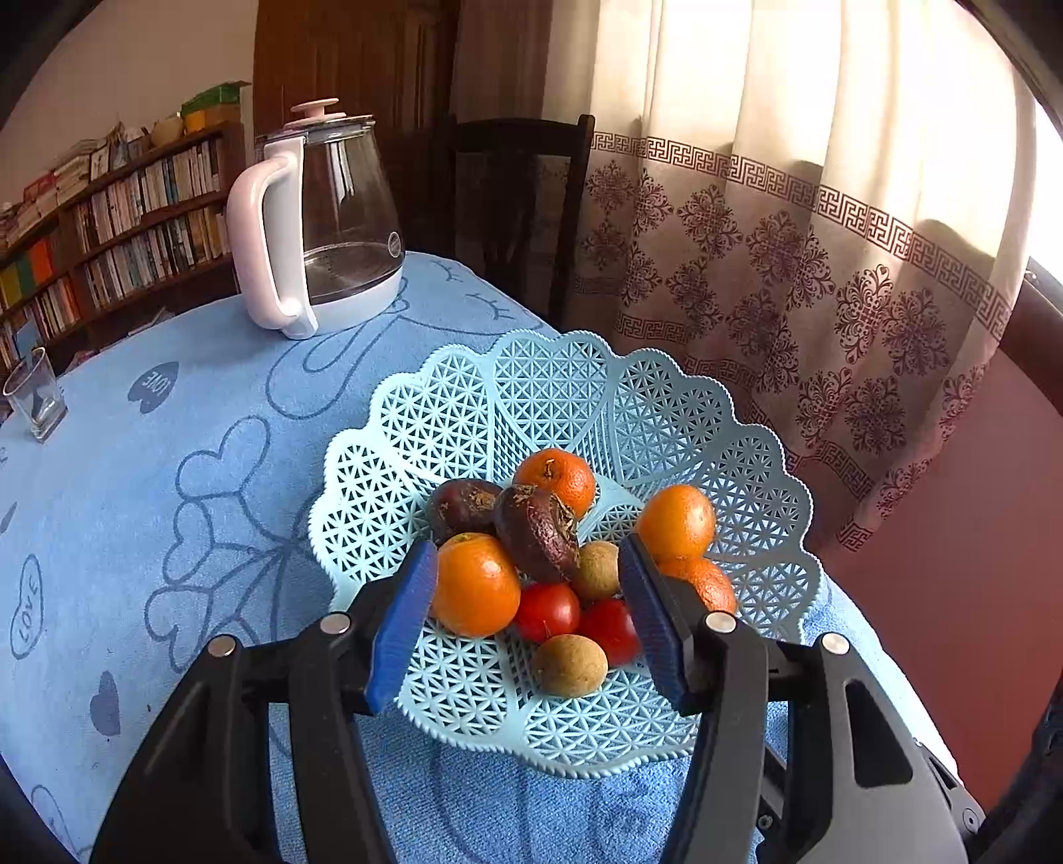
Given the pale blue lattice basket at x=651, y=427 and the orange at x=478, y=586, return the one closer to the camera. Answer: The orange sits closer.
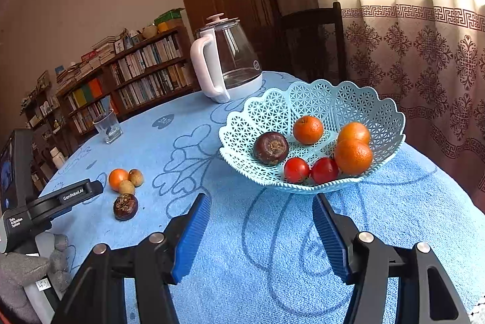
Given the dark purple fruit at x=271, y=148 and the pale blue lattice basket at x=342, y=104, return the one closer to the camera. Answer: The dark purple fruit sits closer.
